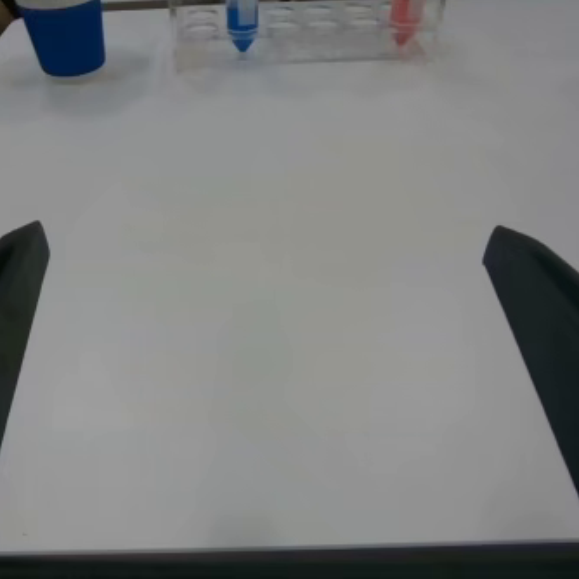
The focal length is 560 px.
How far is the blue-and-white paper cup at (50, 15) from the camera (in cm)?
46.5
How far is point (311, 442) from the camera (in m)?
0.237
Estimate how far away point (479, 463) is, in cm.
22.7
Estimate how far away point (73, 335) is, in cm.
28.7
